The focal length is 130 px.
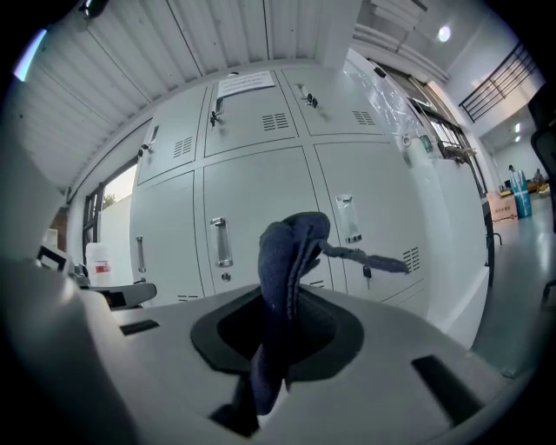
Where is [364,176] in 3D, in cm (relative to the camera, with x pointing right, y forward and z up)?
(21.7, 29.0, 10.8)

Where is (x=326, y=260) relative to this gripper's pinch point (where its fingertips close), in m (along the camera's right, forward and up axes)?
(0.107, 0.156, -0.036)

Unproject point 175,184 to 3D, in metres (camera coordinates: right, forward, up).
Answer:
(-0.291, 0.303, 0.095)

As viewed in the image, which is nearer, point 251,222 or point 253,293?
point 253,293

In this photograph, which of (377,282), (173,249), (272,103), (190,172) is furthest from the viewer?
(272,103)

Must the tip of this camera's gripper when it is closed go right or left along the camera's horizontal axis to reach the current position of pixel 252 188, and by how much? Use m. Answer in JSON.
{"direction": "left", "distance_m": 0.054}

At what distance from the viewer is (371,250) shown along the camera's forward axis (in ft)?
0.86

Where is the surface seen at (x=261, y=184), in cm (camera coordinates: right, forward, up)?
(-4.1, 29.3, 7.8)

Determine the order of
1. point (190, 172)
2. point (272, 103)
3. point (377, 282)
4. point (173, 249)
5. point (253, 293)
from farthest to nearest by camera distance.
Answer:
point (272, 103) → point (190, 172) → point (173, 249) → point (377, 282) → point (253, 293)

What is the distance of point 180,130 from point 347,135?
538 millimetres

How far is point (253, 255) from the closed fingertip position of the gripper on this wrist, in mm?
172

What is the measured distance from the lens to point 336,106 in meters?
0.33

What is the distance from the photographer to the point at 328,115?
32.3 cm

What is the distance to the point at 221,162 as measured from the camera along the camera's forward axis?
306mm

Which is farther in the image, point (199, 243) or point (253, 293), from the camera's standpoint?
point (199, 243)

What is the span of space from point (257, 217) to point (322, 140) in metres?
0.26

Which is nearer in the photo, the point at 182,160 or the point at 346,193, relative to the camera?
the point at 346,193

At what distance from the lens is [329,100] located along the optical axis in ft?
1.10

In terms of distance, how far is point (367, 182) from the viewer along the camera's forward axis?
0.29 metres

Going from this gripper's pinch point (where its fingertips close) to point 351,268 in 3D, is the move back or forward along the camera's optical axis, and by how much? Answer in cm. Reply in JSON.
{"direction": "forward", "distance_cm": 15.1}

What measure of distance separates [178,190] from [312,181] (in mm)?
349

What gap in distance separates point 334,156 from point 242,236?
294 mm

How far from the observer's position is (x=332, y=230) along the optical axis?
27.2 centimetres

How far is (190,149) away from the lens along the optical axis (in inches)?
12.56

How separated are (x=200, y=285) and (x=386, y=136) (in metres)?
0.68

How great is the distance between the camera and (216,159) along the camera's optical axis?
30.9cm

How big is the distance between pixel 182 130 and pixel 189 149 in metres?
0.11
